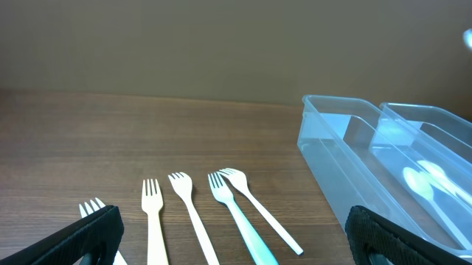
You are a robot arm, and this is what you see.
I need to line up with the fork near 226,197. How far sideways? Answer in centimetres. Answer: 1.3 cm left or so.
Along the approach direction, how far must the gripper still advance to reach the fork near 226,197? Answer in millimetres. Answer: I'd say 186 mm.
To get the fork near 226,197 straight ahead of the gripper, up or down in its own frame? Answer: Move down.
